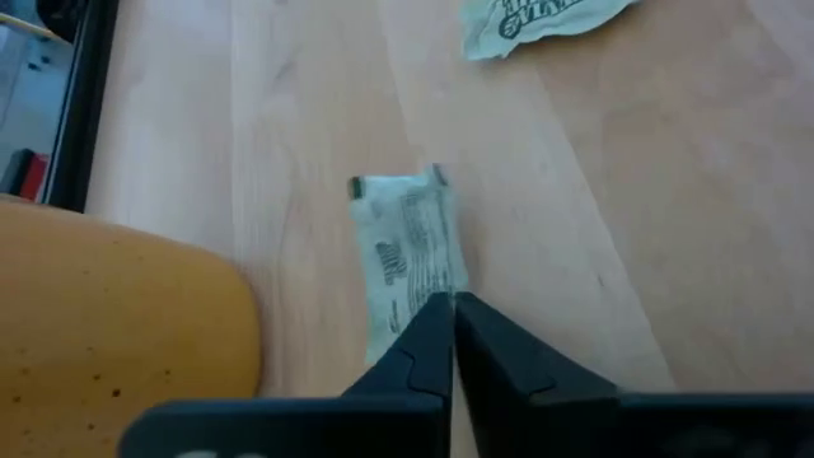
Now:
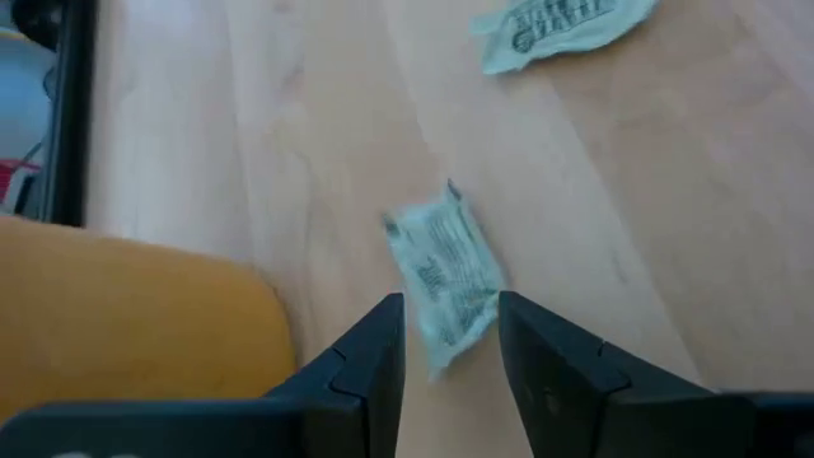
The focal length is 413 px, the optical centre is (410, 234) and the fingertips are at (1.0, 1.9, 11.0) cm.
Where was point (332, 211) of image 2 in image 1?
[311, 202]
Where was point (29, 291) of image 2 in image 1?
out of view
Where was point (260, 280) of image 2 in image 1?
[237, 275]
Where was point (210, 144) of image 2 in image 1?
[204, 137]
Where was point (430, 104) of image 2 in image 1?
[414, 92]
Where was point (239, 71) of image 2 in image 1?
[237, 67]
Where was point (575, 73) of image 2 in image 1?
[563, 61]
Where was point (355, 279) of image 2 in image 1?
[326, 271]
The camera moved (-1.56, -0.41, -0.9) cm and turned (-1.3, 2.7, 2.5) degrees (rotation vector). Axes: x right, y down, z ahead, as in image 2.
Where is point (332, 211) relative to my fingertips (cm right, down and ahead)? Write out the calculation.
In image 1: (311, 202)
Lens distortion: small
Without the rotation = (311, 202) rotated by (1.3, -2.7, -2.5) degrees = (288, 197)
Parallax in x = 288 - 332 = -44 px
Pixels from centre = 288 - 410 = -122 px
Depth = (focal length * move right - pixels from centre * move ahead) / parallax = (413 * (-1.56) - (-122) * (-0.9)) / (-44) = (-644.28 - 109.8) / (-44) = -754.08 / (-44) = 17.1 cm
Right of the camera = (x - centre x) * depth / focal length = (332 - 410) * 17.1 / 413 = -3.2 cm
Down from the camera = (y - centre y) * depth / focal length = (211 - 234) * 17.1 / 413 = -1.0 cm
From the fingertips = (right, down, depth) - fingertips = (-3.2, -1.0, 17.1) - (1.0, 1.9, 11.0) = (-4.2, -2.9, 6.1) cm
If I closed now, would that point be between the fingertips? no
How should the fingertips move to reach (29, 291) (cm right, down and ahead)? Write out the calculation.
In image 1: out of view, so can't triangulate
Depth: about 9.4 cm
Right of the camera = (x - centre x) * depth / focal length = (29 - 410) * 9.4 / 413 = -8.7 cm
Down from the camera = (y - centre y) * depth / focal length = (291 - 234) * 9.4 / 413 = 1.3 cm
From the fingertips = (right, down, depth) - fingertips = (-8.7, 1.3, 9.4) - (1.0, 1.9, 11.0) = (-9.7, -0.6, -1.6) cm
If I closed now, would that point be between the fingertips? no
